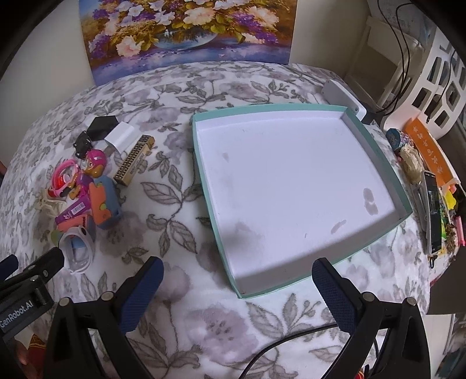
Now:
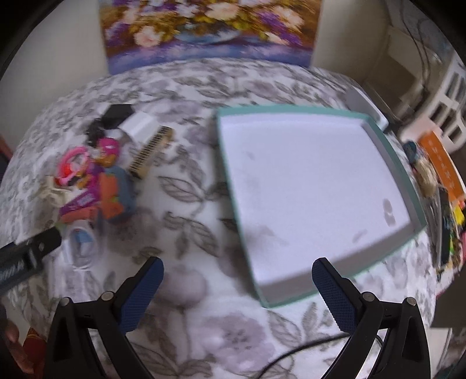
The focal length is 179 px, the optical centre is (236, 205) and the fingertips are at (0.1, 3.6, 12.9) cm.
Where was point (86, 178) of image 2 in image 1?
[77, 189]
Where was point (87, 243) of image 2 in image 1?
[81, 248]
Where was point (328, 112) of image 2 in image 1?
[305, 107]
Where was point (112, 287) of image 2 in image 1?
[107, 287]
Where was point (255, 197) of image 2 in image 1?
[230, 195]
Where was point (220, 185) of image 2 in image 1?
[196, 187]
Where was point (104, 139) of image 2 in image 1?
[92, 151]
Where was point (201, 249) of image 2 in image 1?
[181, 247]
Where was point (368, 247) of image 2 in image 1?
[348, 237]
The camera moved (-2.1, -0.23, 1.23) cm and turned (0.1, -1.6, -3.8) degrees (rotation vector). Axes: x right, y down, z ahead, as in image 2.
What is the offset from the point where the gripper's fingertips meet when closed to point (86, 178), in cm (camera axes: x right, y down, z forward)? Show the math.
Match in image 1: (77, 189)
Lens distortion: too large to triangulate
Estimated depth ≈ 17.4 cm
Right of the camera ≈ -20.0 cm
Down from the camera ≈ -3.5 cm
Offset = (right, down, depth) − fingertips = (-20.0, -3.5, 17.4) − (0.1, 3.6, 12.9) = (-20.1, -7.1, 4.5) cm
Between the fingers? no
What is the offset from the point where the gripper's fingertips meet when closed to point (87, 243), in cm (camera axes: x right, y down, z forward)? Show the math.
Match in image 1: (81, 248)
Lens distortion: too large to triangulate
Estimated depth ≈ 16.1 cm
Right of the camera ≈ -18.4 cm
Down from the camera ≈ 4.7 cm
Offset = (right, down, depth) − fingertips = (-18.4, 4.7, 16.1) − (0.1, 3.6, 12.9) = (-18.5, 1.1, 3.2) cm
Between the fingers? no
